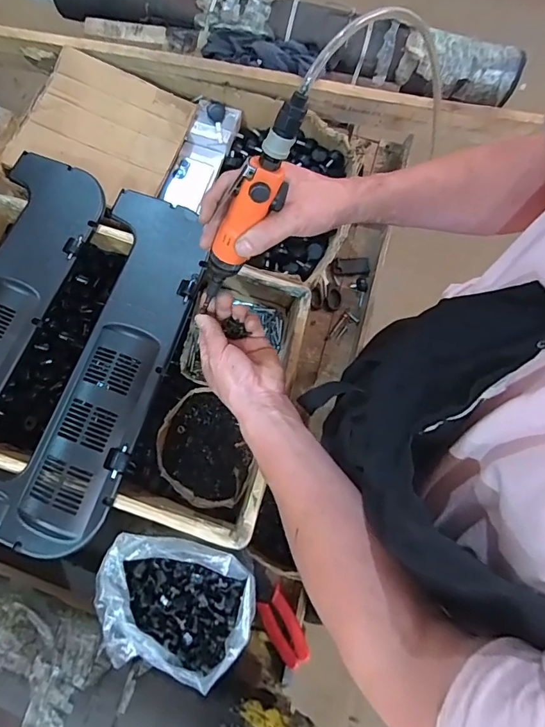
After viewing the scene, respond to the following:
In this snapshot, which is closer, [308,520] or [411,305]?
[308,520]

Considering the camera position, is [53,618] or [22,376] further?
[22,376]

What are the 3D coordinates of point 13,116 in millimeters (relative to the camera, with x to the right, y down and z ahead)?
(-986, -938, 1393)

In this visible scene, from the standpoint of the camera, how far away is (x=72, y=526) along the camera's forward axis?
0.521m

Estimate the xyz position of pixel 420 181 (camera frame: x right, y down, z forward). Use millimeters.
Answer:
(144, -191, 441)

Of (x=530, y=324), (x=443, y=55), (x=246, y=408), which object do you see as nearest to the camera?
(x=530, y=324)

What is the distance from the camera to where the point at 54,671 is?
515mm

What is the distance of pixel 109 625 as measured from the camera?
537mm

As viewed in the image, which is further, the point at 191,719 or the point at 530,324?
the point at 191,719

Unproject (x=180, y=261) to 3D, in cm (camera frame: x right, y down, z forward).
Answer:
(-13.7, -15.3, 60.1)

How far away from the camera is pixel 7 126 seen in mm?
1382

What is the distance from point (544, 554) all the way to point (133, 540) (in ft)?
1.417

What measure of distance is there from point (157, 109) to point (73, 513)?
0.646 meters

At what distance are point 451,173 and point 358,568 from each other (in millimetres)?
372

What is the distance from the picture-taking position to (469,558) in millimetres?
352

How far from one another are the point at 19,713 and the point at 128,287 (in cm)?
46.5

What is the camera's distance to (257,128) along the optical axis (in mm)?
784

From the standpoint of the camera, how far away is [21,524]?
1.706ft

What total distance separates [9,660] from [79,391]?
0.889 ft

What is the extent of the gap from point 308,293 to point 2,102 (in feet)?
6.088

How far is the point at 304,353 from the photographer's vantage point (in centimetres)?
85.2

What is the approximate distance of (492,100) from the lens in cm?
78.5

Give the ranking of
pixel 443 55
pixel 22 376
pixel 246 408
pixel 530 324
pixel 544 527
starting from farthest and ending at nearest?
pixel 443 55 → pixel 22 376 → pixel 246 408 → pixel 530 324 → pixel 544 527
